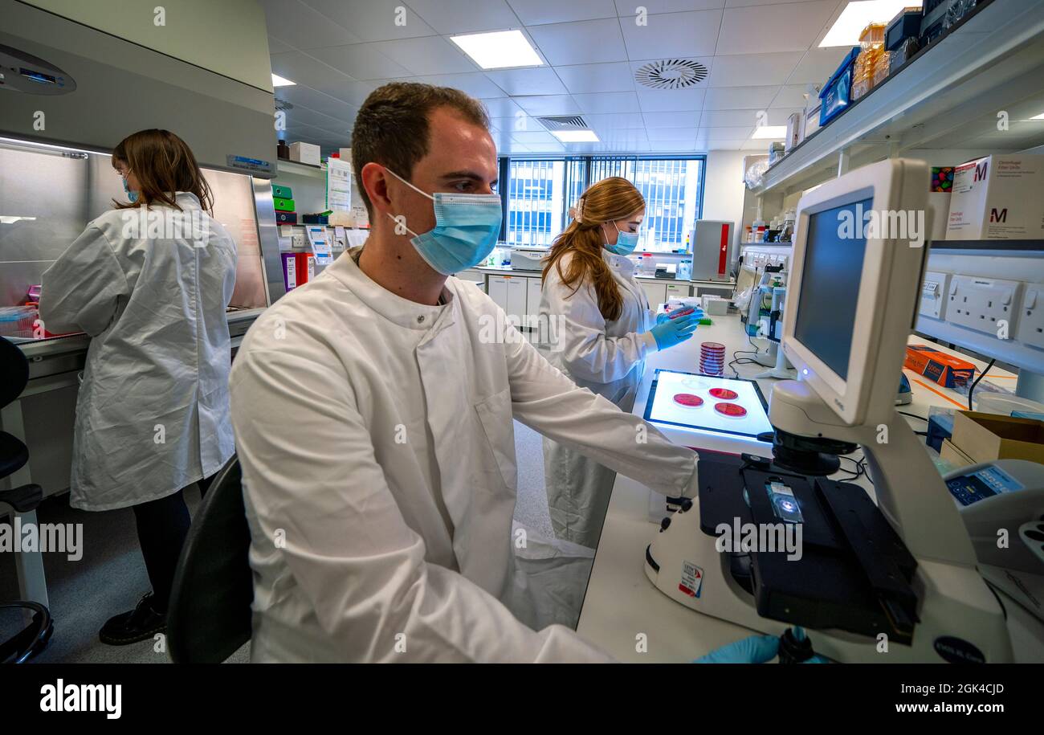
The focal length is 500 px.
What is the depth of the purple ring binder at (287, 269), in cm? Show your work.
Endpoints: (287, 251), (291, 289)
Actual span ≈ 23.7 cm
Apparent span = √((291 − 287)² + (289 − 251)²) = 38 px
Depth = focal length × actual span ÷ apparent span = 500 × 23.7 ÷ 38 = 311.8 cm
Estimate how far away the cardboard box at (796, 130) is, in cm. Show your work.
Endpoints: (794, 113), (791, 150)
Actual span ≈ 20.4 cm
Apparent span = √((794 − 791)² + (150 − 113)²) = 37 px
Depth = focal length × actual span ÷ apparent span = 500 × 20.4 ÷ 37 = 275.7 cm
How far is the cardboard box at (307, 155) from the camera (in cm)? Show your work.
Endpoints: (289, 150), (321, 156)
Actual span ≈ 21.8 cm
Apparent span = √((321 − 289)² + (156 − 150)²) = 33 px
Depth = focal length × actual span ÷ apparent span = 500 × 21.8 ÷ 33 = 330.3 cm
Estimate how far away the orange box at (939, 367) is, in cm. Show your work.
Endpoints: (905, 355), (973, 379)
Actual span ≈ 28.7 cm
Apparent span = √((973 − 905)² + (379 − 355)²) = 72 px
Depth = focal length × actual span ÷ apparent span = 500 × 28.7 ÷ 72 = 199.3 cm
